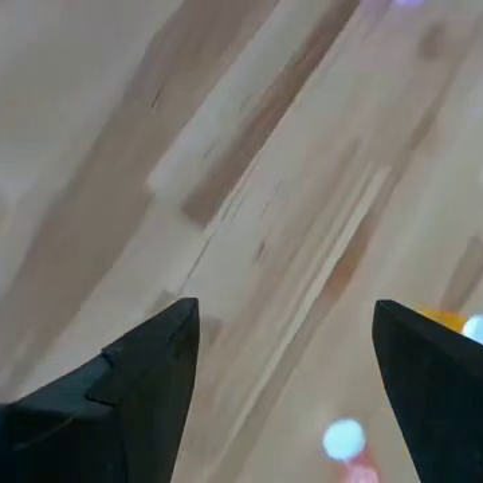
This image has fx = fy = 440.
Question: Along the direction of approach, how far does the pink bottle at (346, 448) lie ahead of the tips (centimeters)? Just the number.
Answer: 13.6

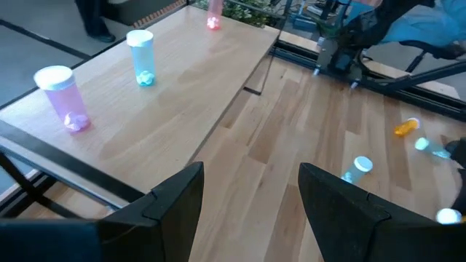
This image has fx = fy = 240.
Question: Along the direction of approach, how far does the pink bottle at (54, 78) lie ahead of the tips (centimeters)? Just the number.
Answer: 9.8

